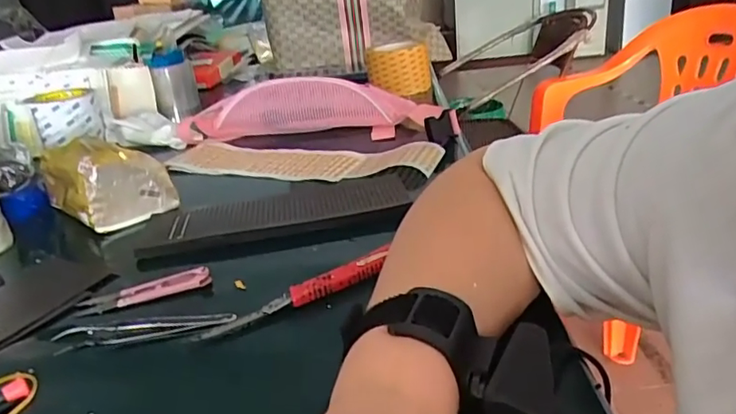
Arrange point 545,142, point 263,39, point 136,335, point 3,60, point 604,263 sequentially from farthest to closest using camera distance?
point 263,39 → point 3,60 → point 136,335 → point 545,142 → point 604,263

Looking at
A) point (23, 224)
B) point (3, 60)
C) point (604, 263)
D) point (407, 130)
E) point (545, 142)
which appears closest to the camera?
point (604, 263)

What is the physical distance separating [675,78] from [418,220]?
55.33 inches

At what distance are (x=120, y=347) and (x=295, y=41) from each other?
82.8 centimetres

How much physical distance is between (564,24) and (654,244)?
1686 mm

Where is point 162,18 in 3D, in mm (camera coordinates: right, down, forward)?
(-523, -480, 1411)

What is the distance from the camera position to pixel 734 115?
0.235 metres

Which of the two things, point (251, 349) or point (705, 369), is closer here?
point (705, 369)

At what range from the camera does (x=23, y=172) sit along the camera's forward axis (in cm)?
59.5

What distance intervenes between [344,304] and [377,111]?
16.99 inches

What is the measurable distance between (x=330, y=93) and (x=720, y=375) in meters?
0.615

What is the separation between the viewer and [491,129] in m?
1.855

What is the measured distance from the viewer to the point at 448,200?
34.9cm

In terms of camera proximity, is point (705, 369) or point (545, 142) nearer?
point (705, 369)

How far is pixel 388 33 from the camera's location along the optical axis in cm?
113.9

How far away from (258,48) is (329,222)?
91.4 centimetres

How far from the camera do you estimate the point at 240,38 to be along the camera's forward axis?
147.5cm

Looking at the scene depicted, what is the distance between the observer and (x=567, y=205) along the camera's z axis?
0.996ft

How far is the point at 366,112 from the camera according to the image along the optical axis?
2.562ft

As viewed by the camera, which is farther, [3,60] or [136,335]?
[3,60]

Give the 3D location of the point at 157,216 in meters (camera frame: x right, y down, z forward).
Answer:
(-0.215, 0.010, 0.566)

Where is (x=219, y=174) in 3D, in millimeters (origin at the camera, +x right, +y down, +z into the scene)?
(-182, -40, 678)

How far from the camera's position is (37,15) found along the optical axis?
1.979 m
